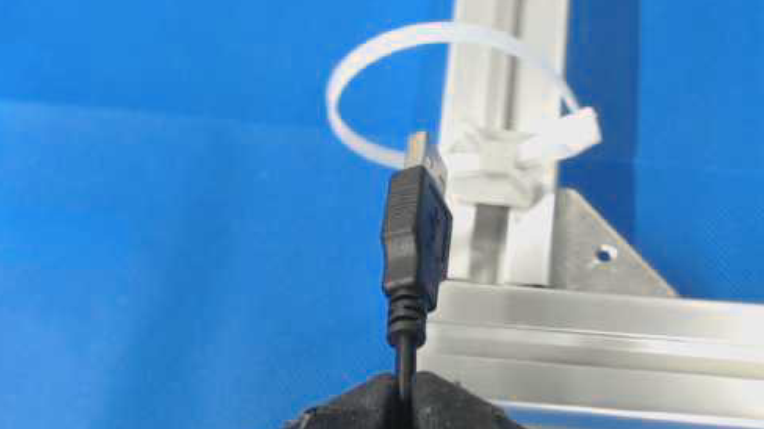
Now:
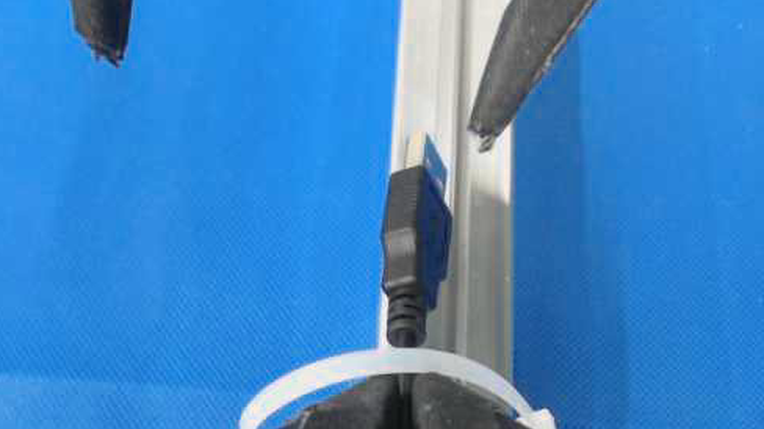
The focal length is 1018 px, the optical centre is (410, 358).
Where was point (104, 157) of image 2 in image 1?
out of view
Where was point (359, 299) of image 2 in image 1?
[431, 58]
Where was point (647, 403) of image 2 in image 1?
[684, 145]
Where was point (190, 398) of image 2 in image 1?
[283, 135]
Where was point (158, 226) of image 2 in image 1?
out of view
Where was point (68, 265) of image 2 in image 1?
[179, 28]
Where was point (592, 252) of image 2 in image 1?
[642, 22]
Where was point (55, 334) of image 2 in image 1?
[169, 83]
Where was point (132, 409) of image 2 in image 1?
[234, 142]
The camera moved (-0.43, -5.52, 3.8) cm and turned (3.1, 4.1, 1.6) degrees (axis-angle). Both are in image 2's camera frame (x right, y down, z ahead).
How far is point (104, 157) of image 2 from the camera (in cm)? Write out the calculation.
Match in image 1: out of view, so can't triangulate
Depth ~ 27.8 cm
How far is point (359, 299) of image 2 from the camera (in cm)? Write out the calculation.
Match in image 1: (431, 58)
Lens distortion: small
With the camera's turn undone = (431, 58) rotated by (-3.1, -4.1, -1.6) degrees = (351, 117)
Shift in y = 117 - 299 = -182 px
Pixels from centre = 117 - 358 = -241 px
Depth = (focal length * move down - pixels from centre * move ahead) / shift = (1018 * (-5.52) - (-241) * 3.8) / (-182) = (-5619.36 - (-915.8)) / (-182) = -4703.56 / (-182) = 25.8 cm
